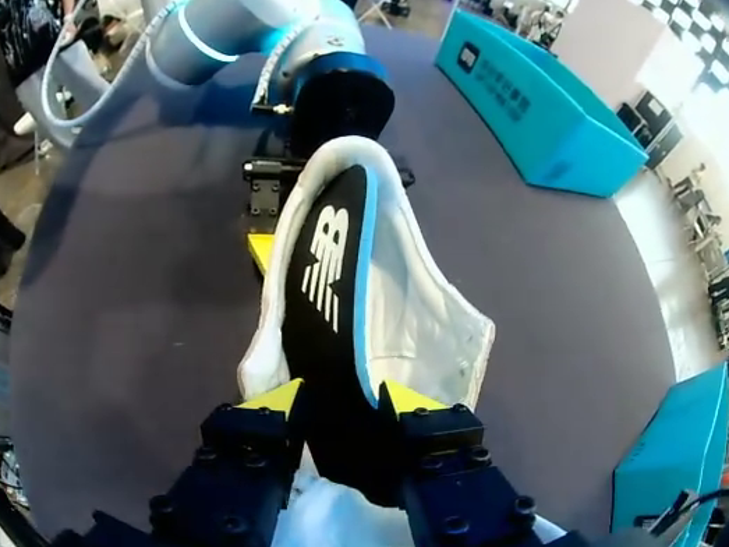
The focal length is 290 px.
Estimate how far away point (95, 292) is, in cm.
18.7
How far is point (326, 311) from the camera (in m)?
0.123
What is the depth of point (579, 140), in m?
0.252
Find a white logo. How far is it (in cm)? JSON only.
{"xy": [329, 240], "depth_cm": 13.0}
